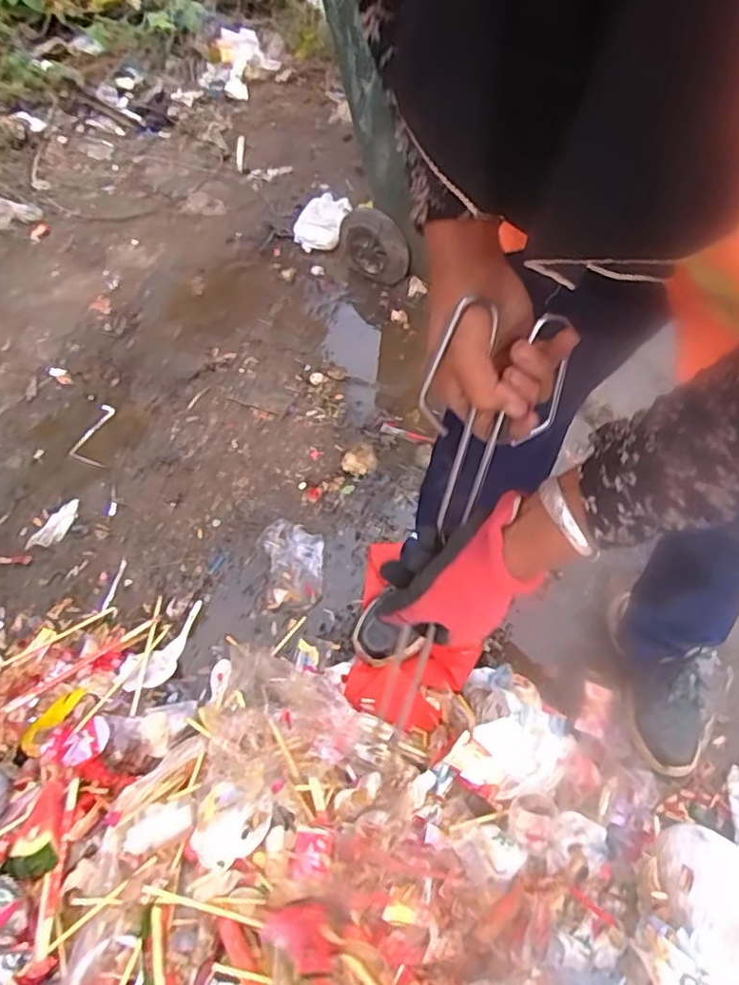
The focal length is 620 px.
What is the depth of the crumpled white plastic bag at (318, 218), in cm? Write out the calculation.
Opposite edges: (330, 192), (307, 252)
Actual size: about 17.3 cm
Apparent size = sqrt((330 - 307)^2 + (252 - 192)^2) = 64 px
Distance = focal length * actual size / apparent size = 620 * 17.3 / 64 = 167.6 cm
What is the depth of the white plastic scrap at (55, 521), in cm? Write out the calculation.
Opposite edges: (77, 498), (33, 548)
Actual size: about 12.3 cm
Apparent size = sqrt((77 - 33)^2 + (548 - 498)^2) = 67 px
Distance = focal length * actual size / apparent size = 620 * 12.3 / 67 = 113.8 cm
